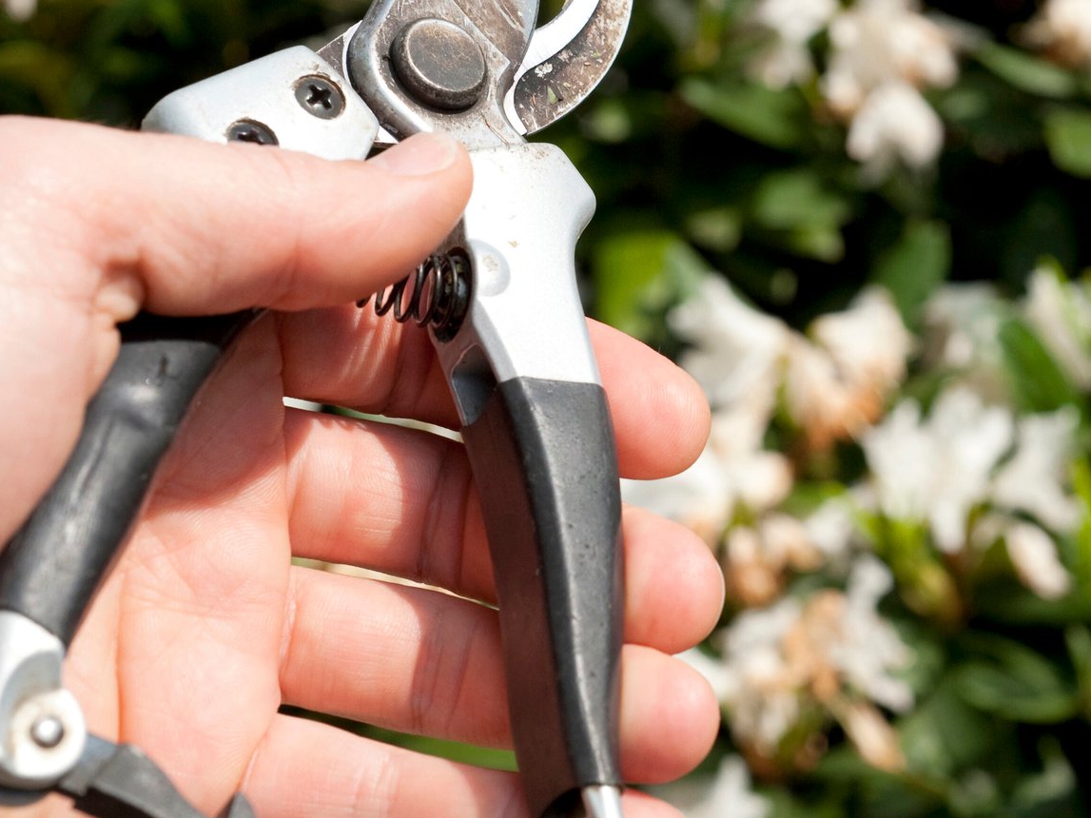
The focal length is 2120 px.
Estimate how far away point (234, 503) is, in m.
0.431
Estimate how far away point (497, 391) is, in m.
0.396
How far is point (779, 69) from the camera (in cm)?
56.8
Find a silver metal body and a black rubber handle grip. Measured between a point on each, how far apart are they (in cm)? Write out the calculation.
Silver metal body: at (521, 275), depth ≈ 40.4 cm
Black rubber handle grip: at (555, 580), depth ≈ 38.5 cm
Gap across the image ≈ 5.6 cm
Depth gap = 40.4 − 38.5 = 1.9 cm
Straight-line distance = √(gap across the image² + depth gap²) = √(5.6² + 1.9²) = 5.9 cm
